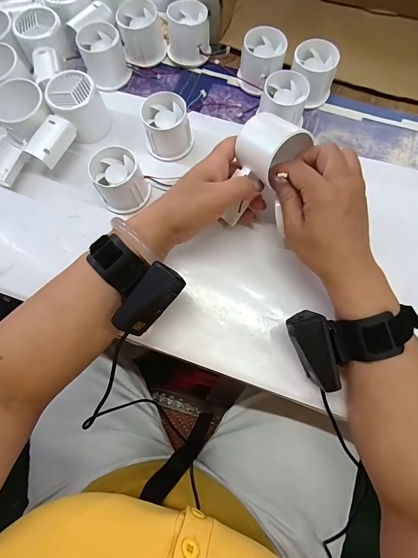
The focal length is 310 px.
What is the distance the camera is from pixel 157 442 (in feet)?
1.575

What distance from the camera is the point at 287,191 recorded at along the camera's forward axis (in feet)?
0.932

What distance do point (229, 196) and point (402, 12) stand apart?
0.438m

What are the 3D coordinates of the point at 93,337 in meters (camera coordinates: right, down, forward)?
(-0.109, 0.055, 0.294)

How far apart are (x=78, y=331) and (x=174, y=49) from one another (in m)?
0.376

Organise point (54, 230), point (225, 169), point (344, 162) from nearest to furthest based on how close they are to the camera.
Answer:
1. point (344, 162)
2. point (225, 169)
3. point (54, 230)

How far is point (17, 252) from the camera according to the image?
354 millimetres

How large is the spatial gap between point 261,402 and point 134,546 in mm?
273

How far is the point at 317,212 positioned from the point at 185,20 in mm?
330

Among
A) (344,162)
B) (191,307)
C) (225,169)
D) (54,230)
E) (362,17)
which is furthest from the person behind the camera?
(362,17)

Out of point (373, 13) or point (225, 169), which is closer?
point (225, 169)

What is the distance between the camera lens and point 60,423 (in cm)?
43.0

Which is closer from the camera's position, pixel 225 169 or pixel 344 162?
pixel 344 162

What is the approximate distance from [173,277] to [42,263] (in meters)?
0.182

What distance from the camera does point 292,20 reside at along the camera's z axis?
44.3 centimetres

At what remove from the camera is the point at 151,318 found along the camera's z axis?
28.3 cm

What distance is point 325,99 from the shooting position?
389mm

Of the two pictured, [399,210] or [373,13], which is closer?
[399,210]

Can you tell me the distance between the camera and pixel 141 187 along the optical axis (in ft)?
1.171

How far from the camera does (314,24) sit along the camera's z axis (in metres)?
0.443

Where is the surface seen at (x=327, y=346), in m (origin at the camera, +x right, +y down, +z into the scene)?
(0.102, 0.058, 0.266)

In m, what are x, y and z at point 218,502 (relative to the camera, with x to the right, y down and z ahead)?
(0.011, 0.258, 0.358)

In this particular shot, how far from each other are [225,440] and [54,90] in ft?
1.626
